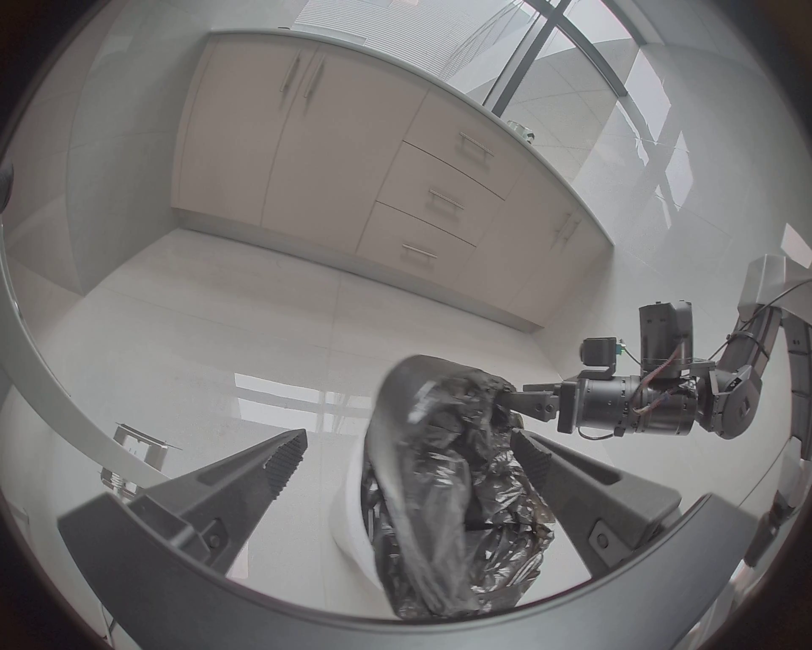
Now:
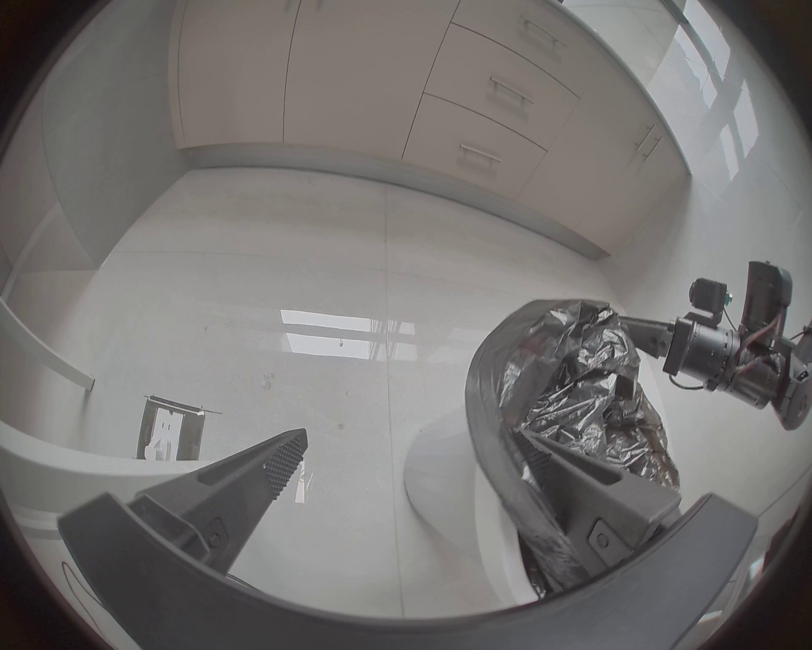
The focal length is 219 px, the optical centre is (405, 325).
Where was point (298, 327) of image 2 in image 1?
[252, 390]
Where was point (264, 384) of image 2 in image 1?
[219, 431]
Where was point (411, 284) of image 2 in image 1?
[349, 361]
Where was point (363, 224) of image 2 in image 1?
[316, 307]
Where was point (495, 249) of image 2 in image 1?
[430, 331]
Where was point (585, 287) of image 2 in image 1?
[519, 357]
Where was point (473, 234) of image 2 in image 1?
[412, 318]
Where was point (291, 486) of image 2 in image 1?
hidden
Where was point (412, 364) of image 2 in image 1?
[343, 427]
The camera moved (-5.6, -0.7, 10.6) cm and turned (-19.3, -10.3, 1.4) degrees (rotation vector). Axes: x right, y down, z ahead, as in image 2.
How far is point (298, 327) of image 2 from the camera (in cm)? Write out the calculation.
Match in image 1: (252, 390)
Lens distortion: too large to triangulate
Depth by eye: about 35.0 cm
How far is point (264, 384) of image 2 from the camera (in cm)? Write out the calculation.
Match in image 1: (219, 431)
Lens distortion: too large to triangulate
Depth by eye: about 28.8 cm
